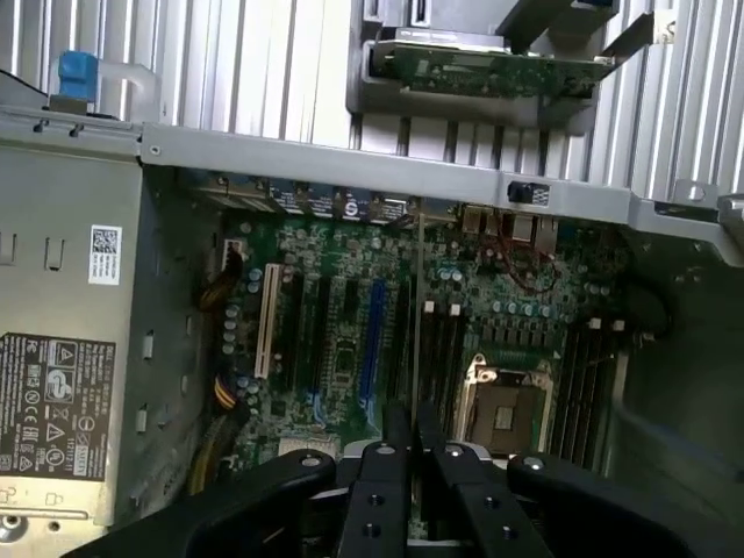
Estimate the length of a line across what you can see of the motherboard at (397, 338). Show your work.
Real size ≈ 28.5 cm
Opposite edges: (215, 342), (566, 336)
Apparent size = √((566 − 215)² + (342 − 336)²) = 351 px
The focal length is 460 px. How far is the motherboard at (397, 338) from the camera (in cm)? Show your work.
Distance = focal length × real size / apparent size = 460 × 28.5 / 351 = 37.4 cm
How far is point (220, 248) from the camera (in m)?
0.347
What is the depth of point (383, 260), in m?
0.362
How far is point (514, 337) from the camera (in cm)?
36.9
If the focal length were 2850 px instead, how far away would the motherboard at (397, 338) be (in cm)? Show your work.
Distance = focal length × real size / apparent size = 2850 × 28.5 / 351 = 231.4 cm
